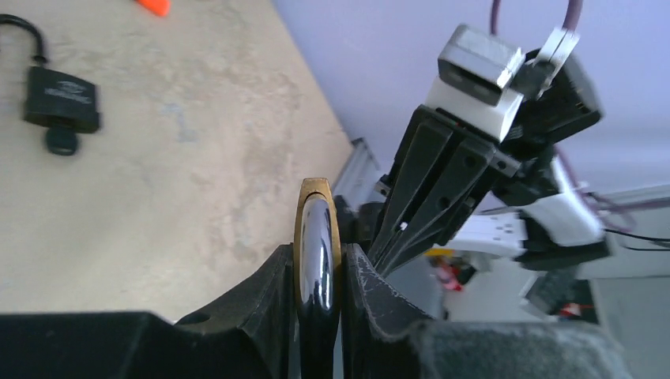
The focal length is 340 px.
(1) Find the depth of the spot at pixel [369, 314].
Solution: ~7.3 centimetres
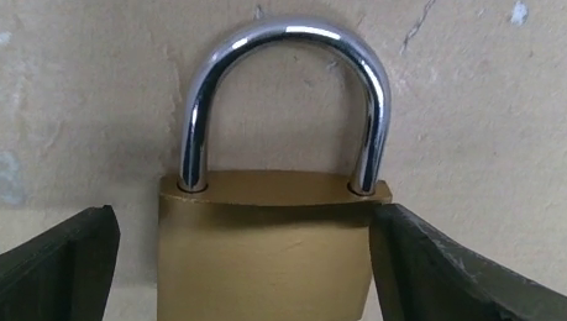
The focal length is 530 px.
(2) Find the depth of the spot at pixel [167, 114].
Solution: ~14.4 centimetres
